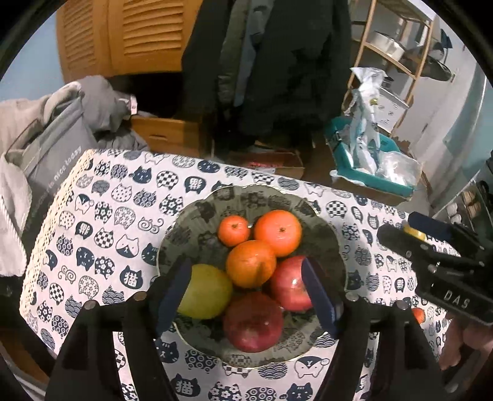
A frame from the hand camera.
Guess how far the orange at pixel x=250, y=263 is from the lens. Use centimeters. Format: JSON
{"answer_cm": 20.7}
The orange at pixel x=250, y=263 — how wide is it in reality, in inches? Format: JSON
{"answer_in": 2.4}
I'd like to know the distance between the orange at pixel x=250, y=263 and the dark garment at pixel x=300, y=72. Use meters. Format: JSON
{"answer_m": 0.456}
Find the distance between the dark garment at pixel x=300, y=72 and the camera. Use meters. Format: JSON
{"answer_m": 0.373}
